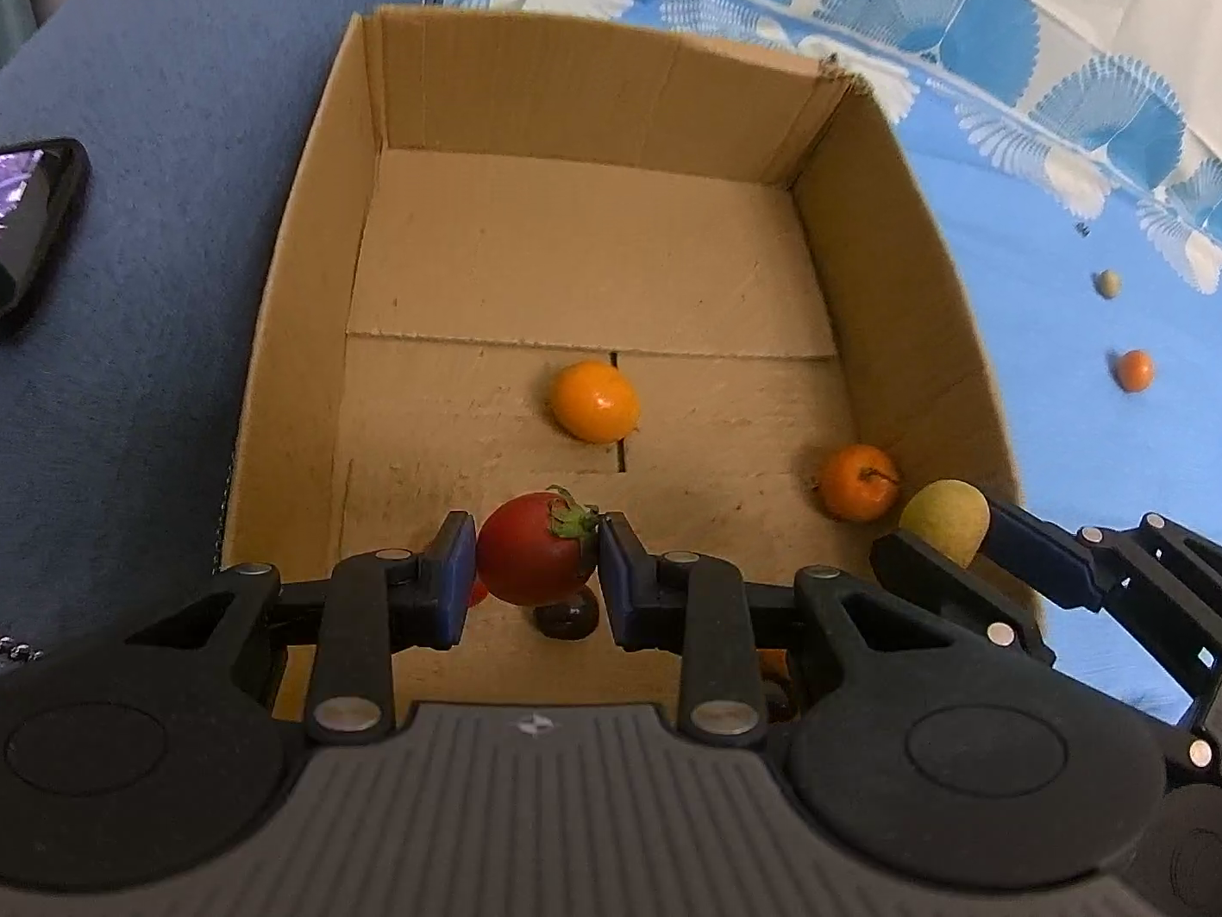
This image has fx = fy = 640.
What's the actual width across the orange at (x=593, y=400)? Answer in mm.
42 mm or so.
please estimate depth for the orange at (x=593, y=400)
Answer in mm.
The orange at (x=593, y=400) sits about 283 mm away.
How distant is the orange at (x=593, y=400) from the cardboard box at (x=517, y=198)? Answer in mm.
Approximately 142 mm.
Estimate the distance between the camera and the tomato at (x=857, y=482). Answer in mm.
I'd estimate 271 mm.
